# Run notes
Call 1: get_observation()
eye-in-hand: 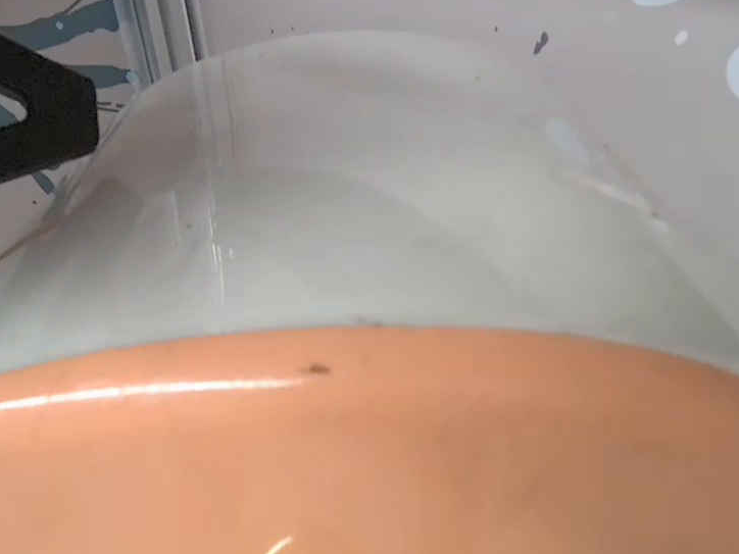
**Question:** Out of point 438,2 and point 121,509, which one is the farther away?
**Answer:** Point 438,2.

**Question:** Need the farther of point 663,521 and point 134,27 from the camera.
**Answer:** Point 134,27.

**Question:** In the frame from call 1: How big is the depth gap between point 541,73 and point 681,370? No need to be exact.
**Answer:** 31 centimeters.

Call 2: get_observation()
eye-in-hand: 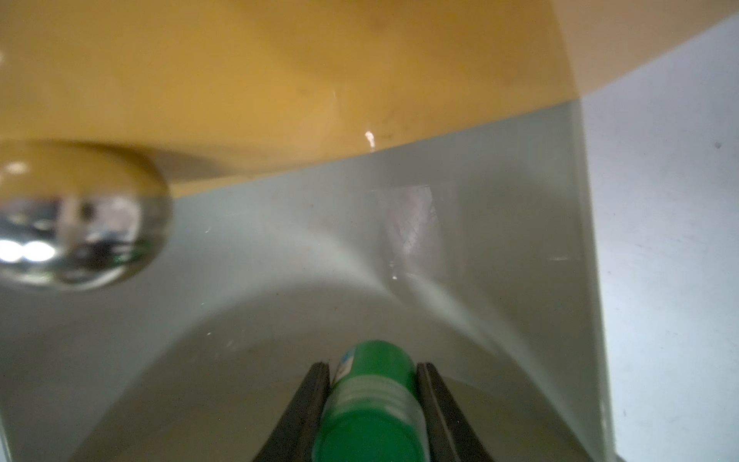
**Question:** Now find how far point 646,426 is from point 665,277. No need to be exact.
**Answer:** 9 centimeters.

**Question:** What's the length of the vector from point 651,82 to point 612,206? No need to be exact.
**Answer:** 7 centimeters.

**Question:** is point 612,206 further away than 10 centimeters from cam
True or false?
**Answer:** True.

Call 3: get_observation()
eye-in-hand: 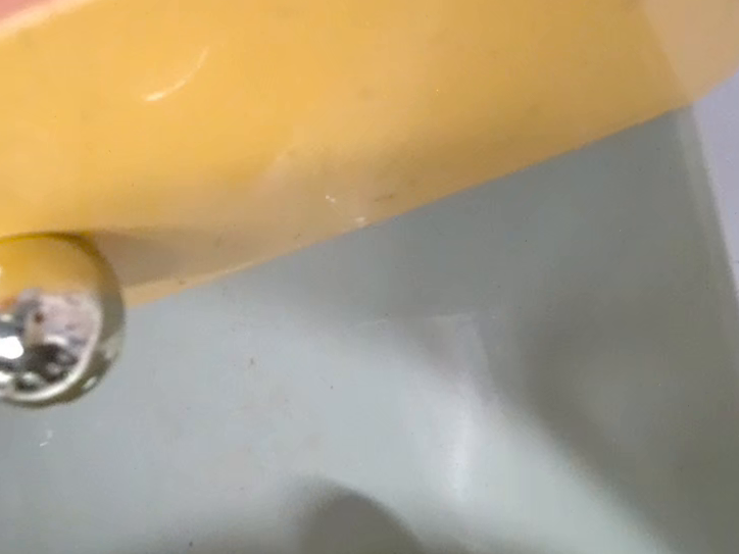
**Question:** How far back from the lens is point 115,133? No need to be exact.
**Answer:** 6 centimeters.

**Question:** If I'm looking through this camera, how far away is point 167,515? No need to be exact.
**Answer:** 20 centimeters.

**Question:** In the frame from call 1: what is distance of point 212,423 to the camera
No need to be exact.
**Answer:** 8 centimeters.

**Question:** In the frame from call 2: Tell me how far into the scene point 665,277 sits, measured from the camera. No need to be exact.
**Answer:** 16 centimeters.

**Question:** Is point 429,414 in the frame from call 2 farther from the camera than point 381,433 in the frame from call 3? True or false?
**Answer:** False.

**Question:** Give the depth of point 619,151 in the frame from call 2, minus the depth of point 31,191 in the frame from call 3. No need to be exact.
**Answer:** 9 centimeters.

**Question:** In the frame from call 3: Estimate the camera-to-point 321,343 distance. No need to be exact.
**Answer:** 21 centimeters.

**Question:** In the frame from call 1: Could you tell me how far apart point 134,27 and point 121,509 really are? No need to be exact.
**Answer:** 52 centimeters.

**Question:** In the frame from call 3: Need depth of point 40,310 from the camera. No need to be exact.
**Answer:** 8 centimeters.

